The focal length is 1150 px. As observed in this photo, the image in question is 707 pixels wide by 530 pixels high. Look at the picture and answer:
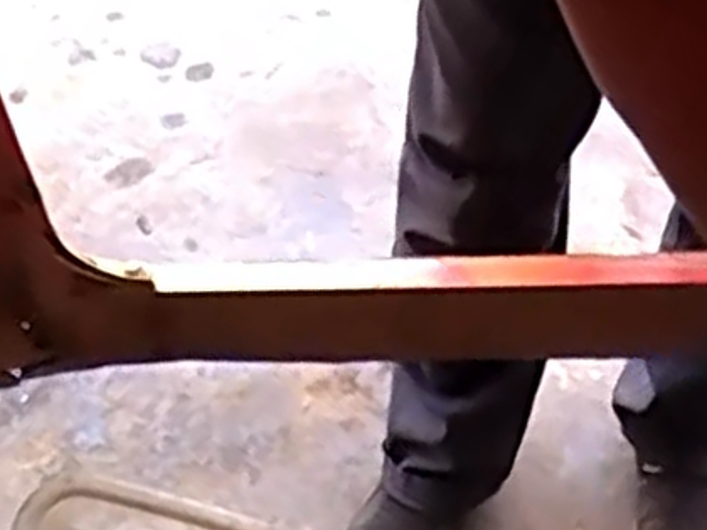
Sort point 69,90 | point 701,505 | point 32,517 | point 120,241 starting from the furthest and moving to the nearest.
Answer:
point 69,90, point 120,241, point 701,505, point 32,517

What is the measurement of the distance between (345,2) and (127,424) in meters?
0.766

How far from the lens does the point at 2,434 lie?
1204 millimetres

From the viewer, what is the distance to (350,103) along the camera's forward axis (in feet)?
5.056

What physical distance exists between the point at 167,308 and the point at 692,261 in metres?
0.347

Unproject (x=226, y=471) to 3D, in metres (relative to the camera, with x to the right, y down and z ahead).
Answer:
(-0.127, 0.208, 1.159)

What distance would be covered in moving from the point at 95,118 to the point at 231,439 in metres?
0.575

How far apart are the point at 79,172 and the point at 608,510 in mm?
791

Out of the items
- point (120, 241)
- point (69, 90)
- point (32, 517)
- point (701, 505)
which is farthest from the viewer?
point (69, 90)

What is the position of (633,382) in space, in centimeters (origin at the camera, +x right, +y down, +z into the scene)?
(27.4, 11.5, 110.3)

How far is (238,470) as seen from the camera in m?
1.158

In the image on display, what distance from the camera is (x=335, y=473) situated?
1.160 metres

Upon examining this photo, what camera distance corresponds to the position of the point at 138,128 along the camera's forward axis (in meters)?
1.555

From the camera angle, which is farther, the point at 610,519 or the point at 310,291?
the point at 610,519

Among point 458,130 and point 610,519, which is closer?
point 458,130

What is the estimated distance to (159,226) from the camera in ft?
4.689

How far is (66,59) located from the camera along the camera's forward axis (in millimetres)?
1651

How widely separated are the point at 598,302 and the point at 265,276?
0.729 feet

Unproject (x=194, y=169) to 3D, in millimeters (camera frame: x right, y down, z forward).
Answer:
(-206, -124, 1512)

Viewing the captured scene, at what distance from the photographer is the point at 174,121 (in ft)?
5.111

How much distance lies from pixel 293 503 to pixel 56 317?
0.442 m

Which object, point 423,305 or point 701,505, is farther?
point 701,505

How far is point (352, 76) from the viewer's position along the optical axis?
5.204 feet
